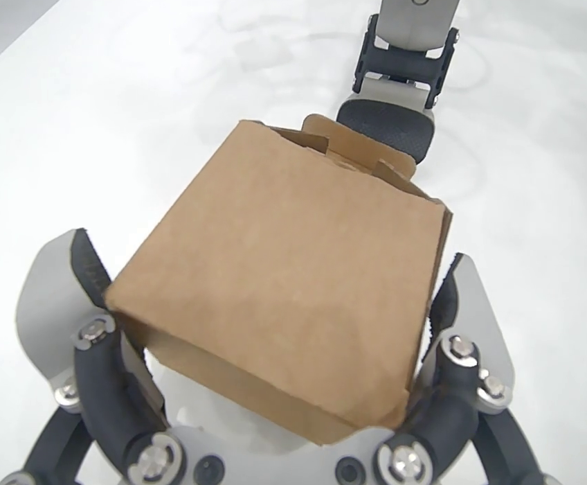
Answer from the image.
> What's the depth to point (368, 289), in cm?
9.8 cm
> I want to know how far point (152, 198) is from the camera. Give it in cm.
19.2 cm
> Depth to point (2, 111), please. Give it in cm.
20.5 cm
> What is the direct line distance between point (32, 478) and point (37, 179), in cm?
18.5 cm
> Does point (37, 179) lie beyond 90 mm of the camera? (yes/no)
Yes
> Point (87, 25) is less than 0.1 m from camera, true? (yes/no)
No
